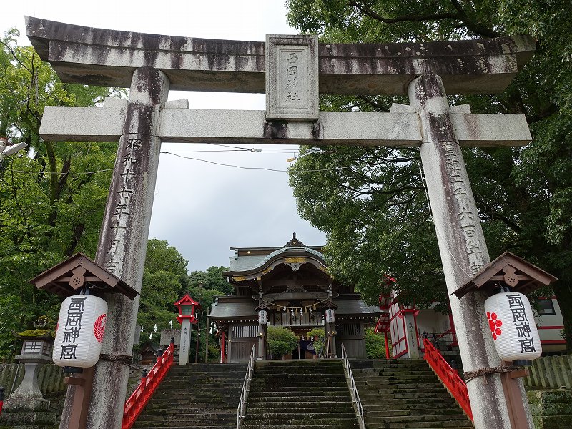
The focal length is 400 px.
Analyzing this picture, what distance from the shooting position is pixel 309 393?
11094mm

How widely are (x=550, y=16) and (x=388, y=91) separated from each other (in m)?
2.55

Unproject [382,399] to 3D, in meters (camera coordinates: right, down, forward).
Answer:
(2.58, 4.93, 10.63)

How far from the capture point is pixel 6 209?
12.0 meters

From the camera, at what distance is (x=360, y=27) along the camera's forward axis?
34.1ft

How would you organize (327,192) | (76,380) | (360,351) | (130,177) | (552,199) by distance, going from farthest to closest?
(360,351), (327,192), (552,199), (130,177), (76,380)

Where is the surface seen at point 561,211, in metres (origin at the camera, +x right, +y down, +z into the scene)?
(4.61, -0.04, 6.67)

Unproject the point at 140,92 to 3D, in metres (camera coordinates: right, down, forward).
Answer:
(-2.28, -1.91, 6.25)

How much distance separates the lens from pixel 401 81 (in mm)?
6891

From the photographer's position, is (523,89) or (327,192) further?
(327,192)

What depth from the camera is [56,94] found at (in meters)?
12.9

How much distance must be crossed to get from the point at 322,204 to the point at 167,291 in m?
19.1

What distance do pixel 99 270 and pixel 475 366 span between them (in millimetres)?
4765

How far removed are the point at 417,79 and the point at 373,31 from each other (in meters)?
4.04

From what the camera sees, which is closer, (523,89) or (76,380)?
(76,380)

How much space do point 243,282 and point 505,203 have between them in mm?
11154

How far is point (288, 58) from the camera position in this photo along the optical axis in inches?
261

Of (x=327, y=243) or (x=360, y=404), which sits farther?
(x=327, y=243)

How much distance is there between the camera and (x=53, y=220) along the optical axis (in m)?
12.2

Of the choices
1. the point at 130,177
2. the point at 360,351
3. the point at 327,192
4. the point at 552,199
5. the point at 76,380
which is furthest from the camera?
the point at 360,351

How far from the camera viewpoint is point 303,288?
17812 millimetres

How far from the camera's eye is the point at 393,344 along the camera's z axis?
2058 centimetres

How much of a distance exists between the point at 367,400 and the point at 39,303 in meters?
9.49
